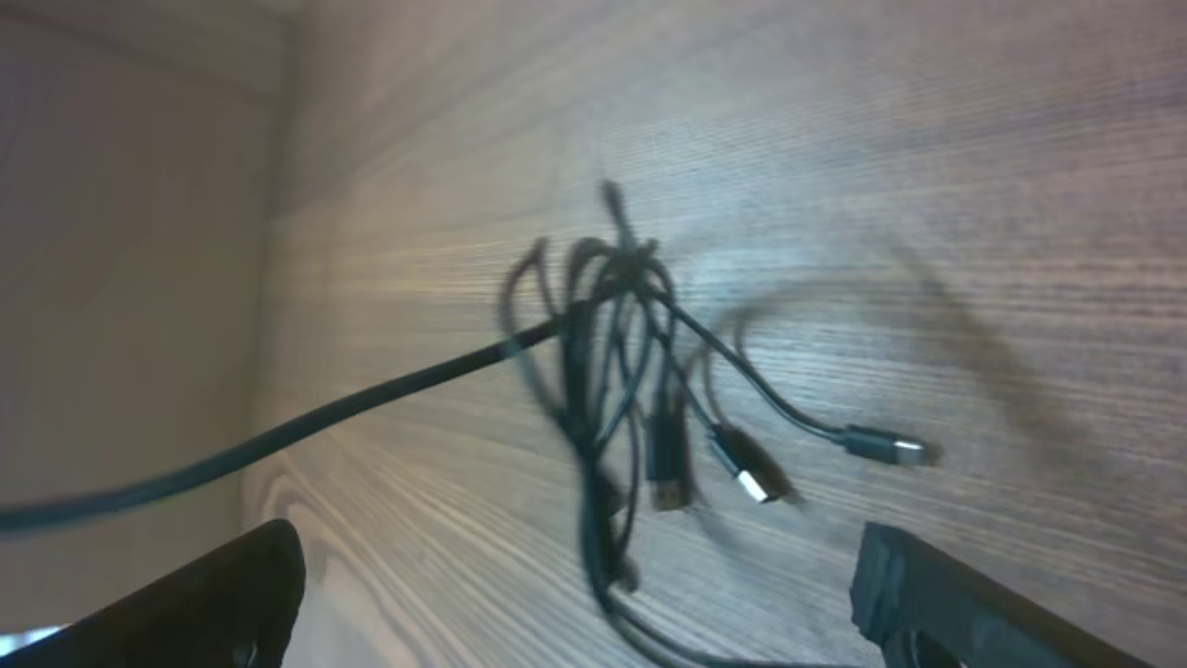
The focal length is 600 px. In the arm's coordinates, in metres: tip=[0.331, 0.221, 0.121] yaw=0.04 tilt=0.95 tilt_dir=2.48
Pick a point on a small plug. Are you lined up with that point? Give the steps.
Small plug: at (883, 446)
Going straight down, the gripper lands at: (906, 485)
Offset right in the image: about -0.005 m
Offset up in the image: about 0.012 m
Image right, in the arm's axes = (cos(yaw), sin(yaw)) = (cos(0.04), sin(0.04)) = (0.999, 0.040)
Image up, in the arm's axes = (-sin(yaw), cos(yaw)) = (-0.040, 0.999)
Move = offset right * image right + offset up * image up = -0.005 * (0.999, 0.040) + 0.012 * (-0.040, 0.999) = (-0.005, 0.012) m
Target = tip + move = (0.331, 0.221) + (-0.005, 0.012) = (0.326, 0.233) m
Distance to move = sqrt((-0.005)^2 + 0.012^2) = 0.013 m
Lined up (within 0.02 m)? 0.013 < 0.02, so yes
